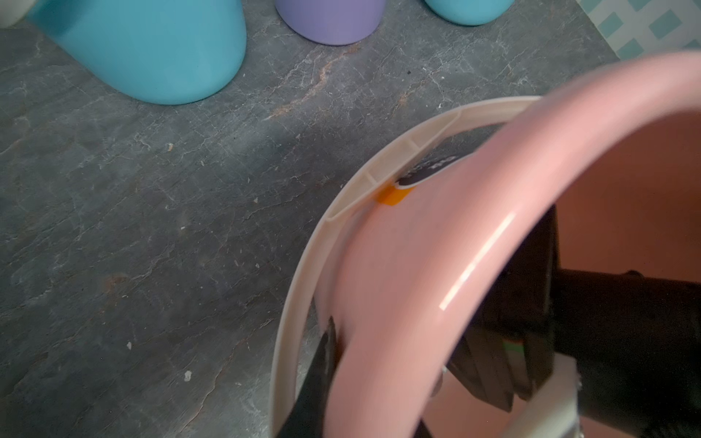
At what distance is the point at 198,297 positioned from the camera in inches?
9.55

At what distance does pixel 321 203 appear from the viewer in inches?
11.22

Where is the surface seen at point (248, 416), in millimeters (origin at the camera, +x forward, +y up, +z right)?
(225, -176, -96)

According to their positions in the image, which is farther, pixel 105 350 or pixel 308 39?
pixel 308 39

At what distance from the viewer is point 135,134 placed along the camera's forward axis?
0.893 feet

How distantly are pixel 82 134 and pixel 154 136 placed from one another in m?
0.070

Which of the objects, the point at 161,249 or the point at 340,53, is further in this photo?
the point at 340,53

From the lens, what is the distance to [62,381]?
21.2 centimetres

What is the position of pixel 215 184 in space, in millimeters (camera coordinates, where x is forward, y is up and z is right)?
(272, 31, -153)

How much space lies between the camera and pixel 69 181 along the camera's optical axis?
0.251 m

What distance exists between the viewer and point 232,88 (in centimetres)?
30.4

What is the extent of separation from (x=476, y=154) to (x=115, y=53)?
0.955 ft

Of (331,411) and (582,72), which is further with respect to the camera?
(582,72)

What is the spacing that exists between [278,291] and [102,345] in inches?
6.25

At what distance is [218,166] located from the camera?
10.91 inches

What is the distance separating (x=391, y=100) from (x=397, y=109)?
16 mm

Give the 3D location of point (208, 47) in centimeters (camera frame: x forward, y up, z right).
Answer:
(24.2, 15.4, -14.3)

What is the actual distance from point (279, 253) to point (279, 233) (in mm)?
21

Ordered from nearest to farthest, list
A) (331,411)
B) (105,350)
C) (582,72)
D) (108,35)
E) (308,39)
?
(331,411), (108,35), (105,350), (308,39), (582,72)

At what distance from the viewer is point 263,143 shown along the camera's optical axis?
293 millimetres

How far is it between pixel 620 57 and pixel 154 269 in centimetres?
81.1

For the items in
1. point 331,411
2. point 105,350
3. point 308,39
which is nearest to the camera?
point 331,411

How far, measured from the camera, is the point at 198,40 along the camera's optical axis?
228 mm
